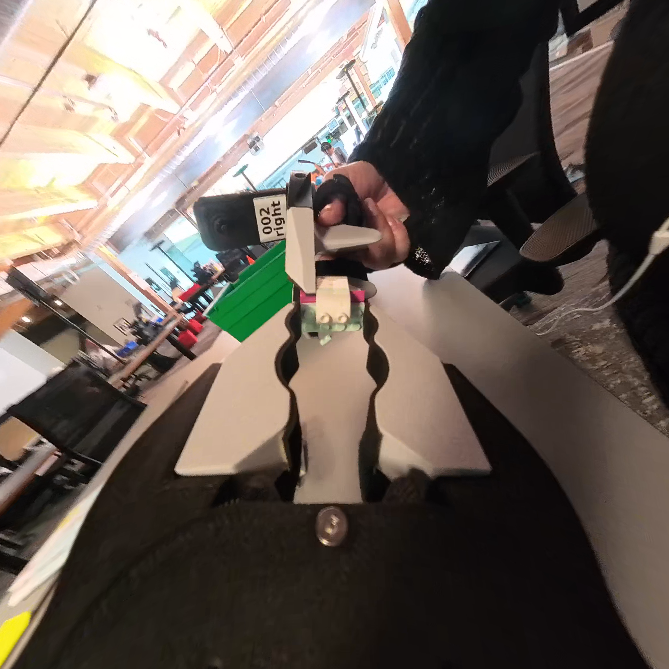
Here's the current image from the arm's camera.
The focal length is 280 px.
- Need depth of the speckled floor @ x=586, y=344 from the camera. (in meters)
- 0.26 m, roughly.
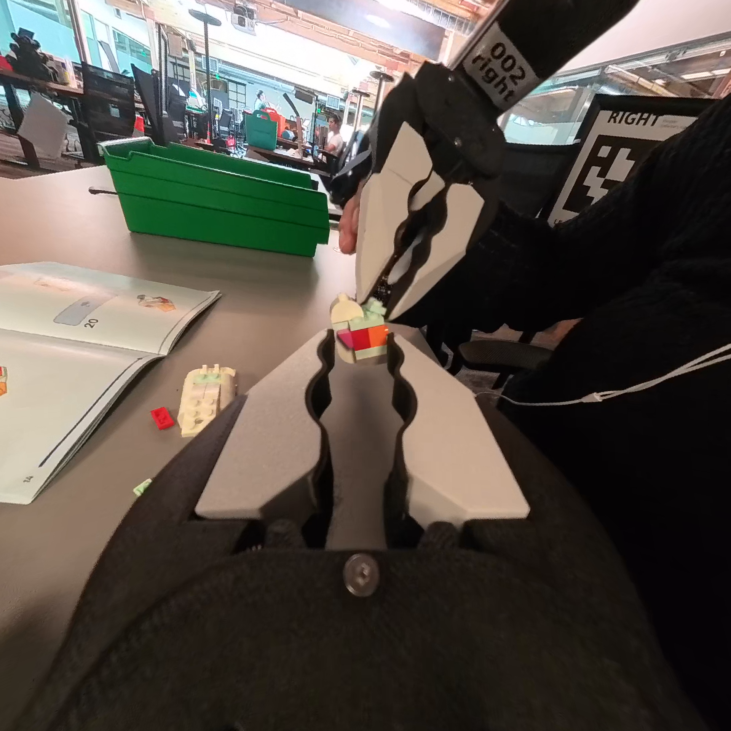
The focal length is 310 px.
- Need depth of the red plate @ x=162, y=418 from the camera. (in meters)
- 0.19 m, roughly.
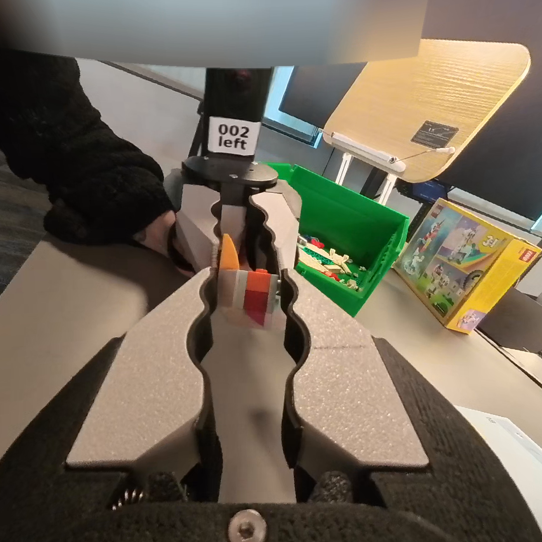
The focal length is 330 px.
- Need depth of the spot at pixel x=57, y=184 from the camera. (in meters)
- 0.33 m, roughly.
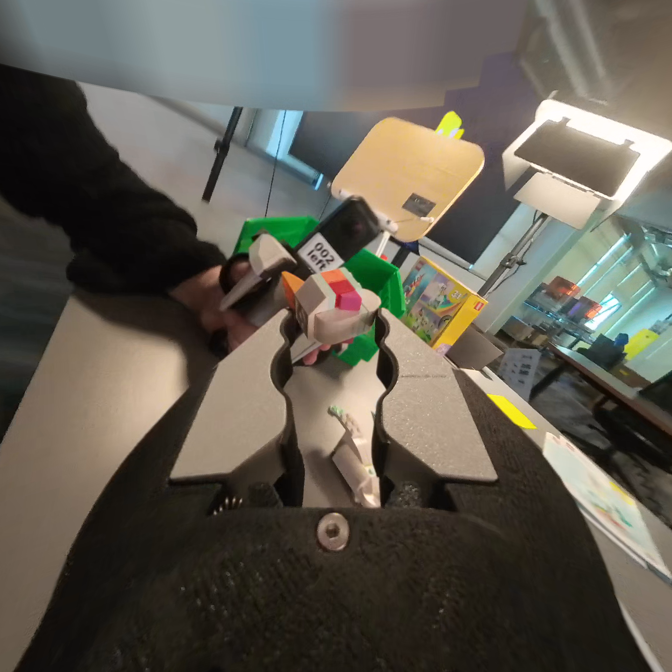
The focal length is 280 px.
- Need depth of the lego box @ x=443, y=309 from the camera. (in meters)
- 0.53 m, roughly.
